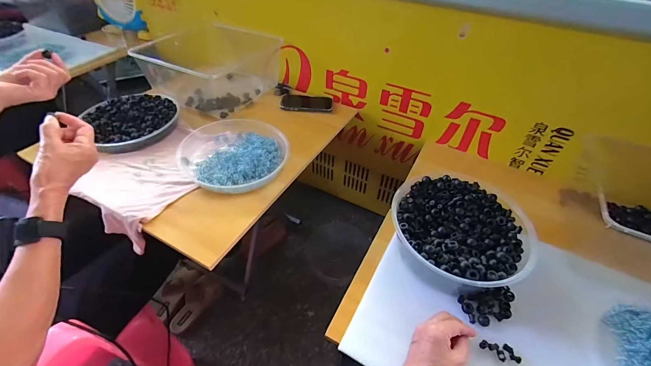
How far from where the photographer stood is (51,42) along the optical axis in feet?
3.772

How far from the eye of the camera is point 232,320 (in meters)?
0.971

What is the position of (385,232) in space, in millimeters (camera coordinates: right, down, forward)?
(122, 100, 590)

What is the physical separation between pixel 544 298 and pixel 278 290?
80.0 centimetres

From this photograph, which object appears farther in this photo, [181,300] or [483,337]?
[181,300]

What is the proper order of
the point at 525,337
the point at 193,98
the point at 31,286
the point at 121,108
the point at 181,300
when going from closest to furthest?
the point at 31,286 < the point at 525,337 < the point at 121,108 < the point at 193,98 < the point at 181,300

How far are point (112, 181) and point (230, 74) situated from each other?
0.527 m

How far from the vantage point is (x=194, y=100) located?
0.893 meters

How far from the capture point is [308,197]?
127.8 cm

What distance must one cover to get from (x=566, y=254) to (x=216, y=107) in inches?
35.42

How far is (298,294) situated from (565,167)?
2.799ft

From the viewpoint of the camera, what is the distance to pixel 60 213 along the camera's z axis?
1.490ft

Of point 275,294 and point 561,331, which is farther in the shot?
point 275,294

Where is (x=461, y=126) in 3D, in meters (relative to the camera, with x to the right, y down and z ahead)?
(0.358, -0.148, 0.767)

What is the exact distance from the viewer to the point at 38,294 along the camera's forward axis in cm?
40.1

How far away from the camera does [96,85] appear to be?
1.331m

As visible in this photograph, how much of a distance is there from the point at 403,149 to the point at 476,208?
1.270 feet

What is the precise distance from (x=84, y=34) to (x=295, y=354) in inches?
61.54

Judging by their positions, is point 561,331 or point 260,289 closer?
point 561,331

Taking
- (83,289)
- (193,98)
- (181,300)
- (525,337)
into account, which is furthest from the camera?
(181,300)

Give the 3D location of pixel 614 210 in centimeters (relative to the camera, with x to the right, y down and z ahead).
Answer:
(59.4, 5.6, 59.8)

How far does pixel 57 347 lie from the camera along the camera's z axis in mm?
459

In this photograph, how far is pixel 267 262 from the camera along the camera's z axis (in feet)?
3.642
